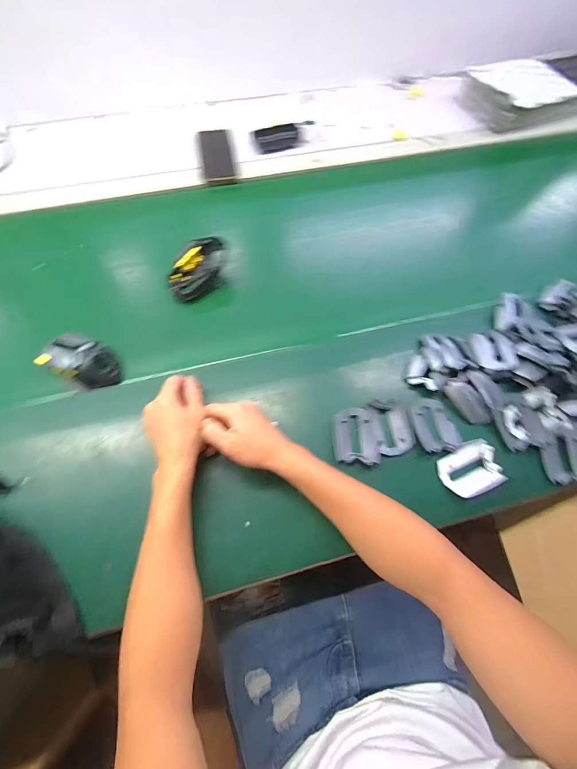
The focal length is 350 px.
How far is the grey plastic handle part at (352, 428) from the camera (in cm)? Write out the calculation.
Edges: (356, 408), (356, 462)
Actual span ≈ 7.8 cm
Span in the image = 462 - 408 = 54 px
Distance from the camera = focal length × actual span / span in the image = 350 × 7.8 / 54 = 50.6 cm
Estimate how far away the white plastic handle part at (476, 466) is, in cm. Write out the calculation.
Edges: (437, 474), (495, 449)
Actual span ≈ 8.7 cm
Span in the image = √((495 - 437)² + (474 - 449)²) = 63 px
Distance from the camera = focal length × actual span / span in the image = 350 × 8.7 / 63 = 48.3 cm
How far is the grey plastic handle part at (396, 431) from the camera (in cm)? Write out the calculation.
Edges: (380, 400), (394, 457)
Actual span ≈ 8.3 cm
Span in the image = √((394 - 380)² + (457 - 400)²) = 59 px
Distance from the camera = focal length × actual span / span in the image = 350 × 8.3 / 59 = 49.2 cm
